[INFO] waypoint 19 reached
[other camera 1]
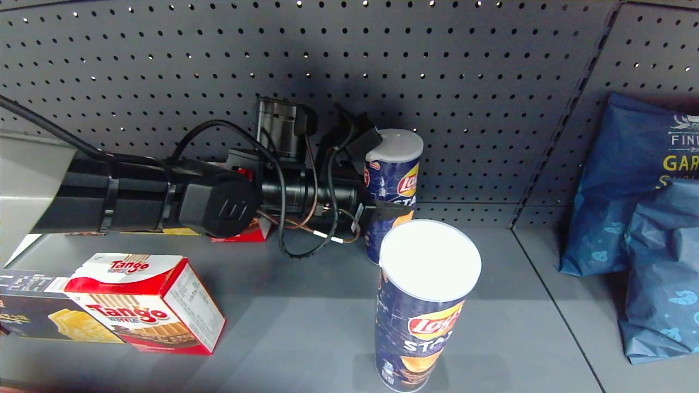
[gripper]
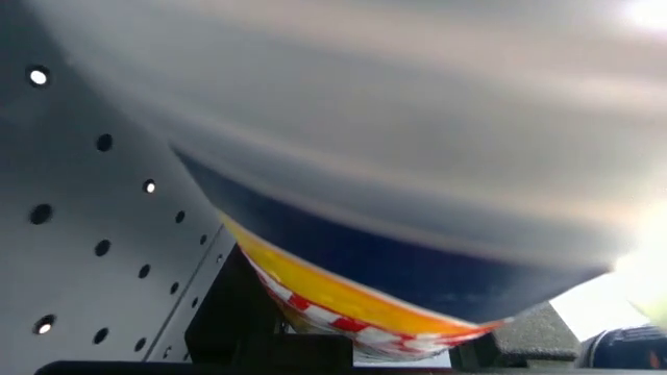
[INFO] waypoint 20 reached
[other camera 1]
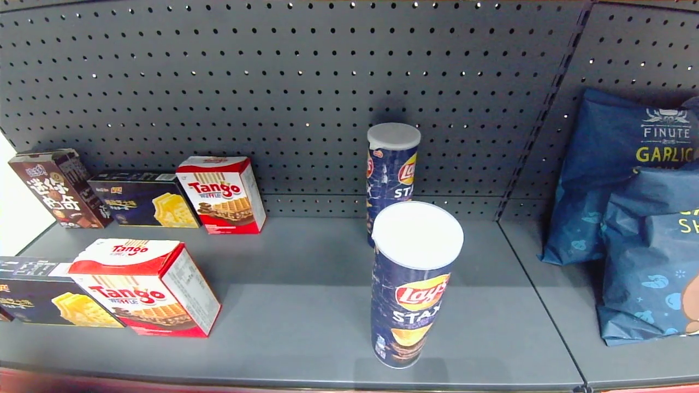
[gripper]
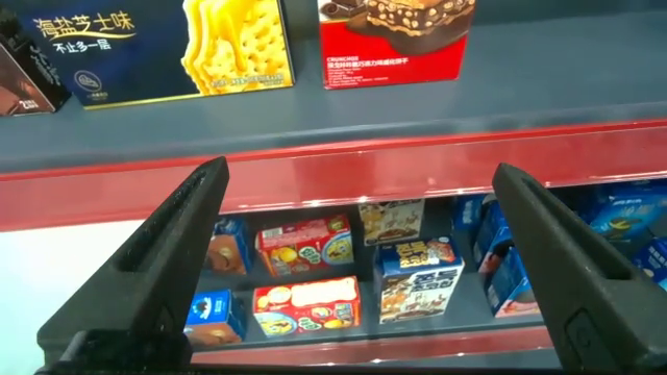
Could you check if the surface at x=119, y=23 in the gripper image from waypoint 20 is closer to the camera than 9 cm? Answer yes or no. no
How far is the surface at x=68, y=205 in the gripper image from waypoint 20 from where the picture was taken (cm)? roughly 22.2 cm
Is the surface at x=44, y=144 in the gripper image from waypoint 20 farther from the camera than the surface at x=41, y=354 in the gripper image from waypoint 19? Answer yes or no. yes
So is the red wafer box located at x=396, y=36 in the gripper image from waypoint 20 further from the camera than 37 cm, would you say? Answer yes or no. no
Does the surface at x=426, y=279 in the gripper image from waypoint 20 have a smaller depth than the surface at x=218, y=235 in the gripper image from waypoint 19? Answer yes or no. no
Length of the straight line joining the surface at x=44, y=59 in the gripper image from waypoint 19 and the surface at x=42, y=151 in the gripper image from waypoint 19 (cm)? roughly 2.1 cm
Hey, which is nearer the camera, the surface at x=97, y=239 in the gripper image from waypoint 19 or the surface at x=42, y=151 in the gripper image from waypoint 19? the surface at x=42, y=151 in the gripper image from waypoint 19
